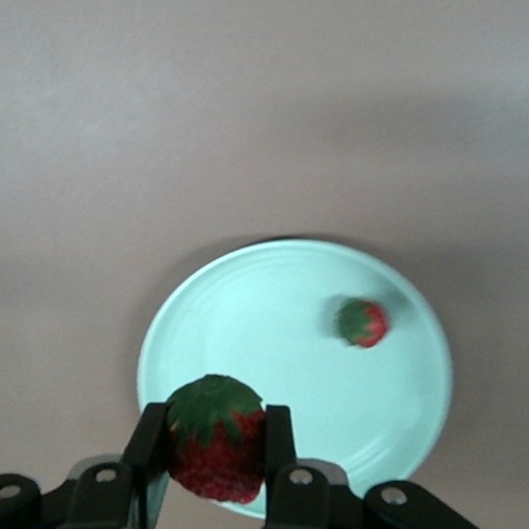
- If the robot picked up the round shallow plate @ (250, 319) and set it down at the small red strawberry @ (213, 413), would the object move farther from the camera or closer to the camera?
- closer
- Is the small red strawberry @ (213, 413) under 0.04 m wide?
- yes
